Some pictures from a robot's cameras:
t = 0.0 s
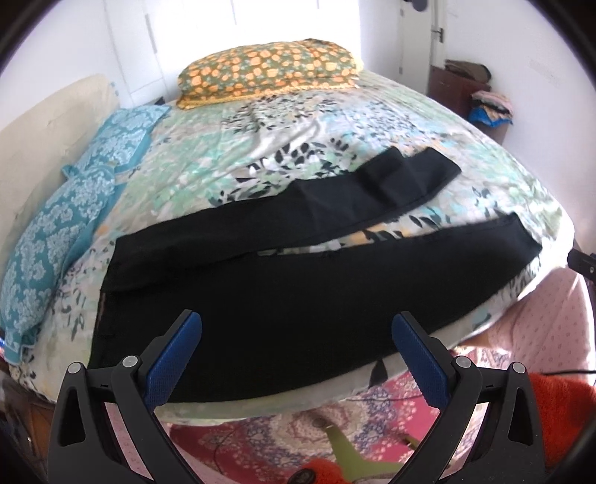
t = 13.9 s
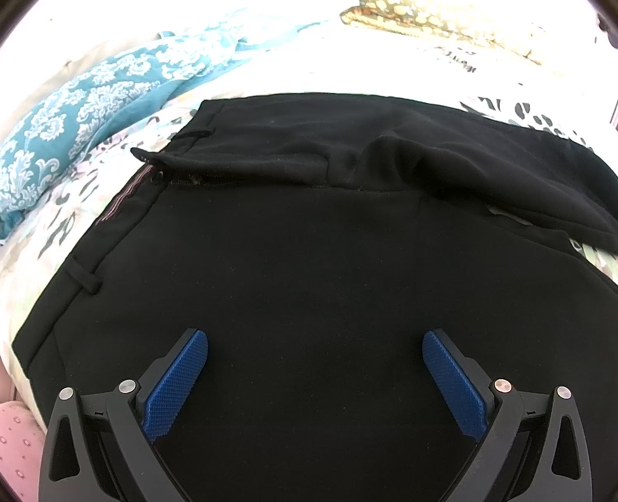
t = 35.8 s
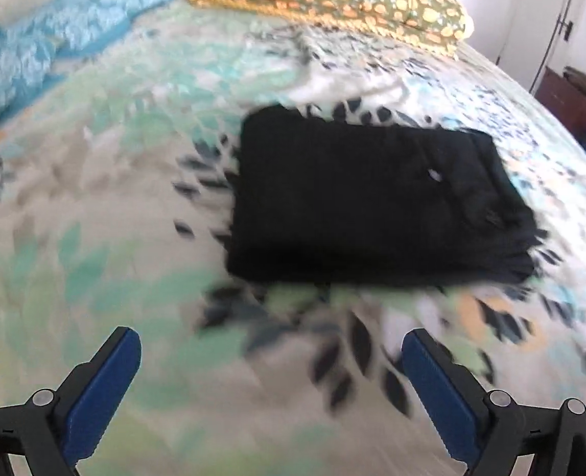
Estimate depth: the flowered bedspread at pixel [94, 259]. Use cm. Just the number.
22.6
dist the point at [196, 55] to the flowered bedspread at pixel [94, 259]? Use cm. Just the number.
49.8
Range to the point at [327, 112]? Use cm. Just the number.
43.9
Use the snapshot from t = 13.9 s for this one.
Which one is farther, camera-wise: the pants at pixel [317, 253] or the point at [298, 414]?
pants at pixel [317, 253]
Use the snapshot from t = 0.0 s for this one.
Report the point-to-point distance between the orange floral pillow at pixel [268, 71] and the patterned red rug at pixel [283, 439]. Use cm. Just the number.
143.5
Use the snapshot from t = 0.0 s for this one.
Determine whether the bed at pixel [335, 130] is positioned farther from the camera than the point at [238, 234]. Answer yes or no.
Yes
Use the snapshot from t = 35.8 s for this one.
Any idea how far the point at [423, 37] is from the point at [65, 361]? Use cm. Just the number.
115.8
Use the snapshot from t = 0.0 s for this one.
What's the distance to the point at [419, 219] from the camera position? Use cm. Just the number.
39.3
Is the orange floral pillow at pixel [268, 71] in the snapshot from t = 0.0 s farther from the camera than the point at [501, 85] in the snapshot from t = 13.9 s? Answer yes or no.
Yes
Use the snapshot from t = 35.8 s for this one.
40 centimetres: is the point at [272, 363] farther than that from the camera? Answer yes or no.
No
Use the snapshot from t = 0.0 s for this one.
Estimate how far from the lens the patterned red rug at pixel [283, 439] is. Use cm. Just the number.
50.0
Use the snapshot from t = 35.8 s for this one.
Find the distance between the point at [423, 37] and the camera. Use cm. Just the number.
82.1
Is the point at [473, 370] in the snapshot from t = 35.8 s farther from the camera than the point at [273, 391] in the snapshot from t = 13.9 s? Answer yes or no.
Yes
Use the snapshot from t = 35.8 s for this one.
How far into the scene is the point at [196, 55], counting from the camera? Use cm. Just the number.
53.9
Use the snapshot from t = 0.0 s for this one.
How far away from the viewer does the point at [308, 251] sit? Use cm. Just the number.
37.8
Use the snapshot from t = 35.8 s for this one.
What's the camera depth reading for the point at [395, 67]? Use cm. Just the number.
63.4
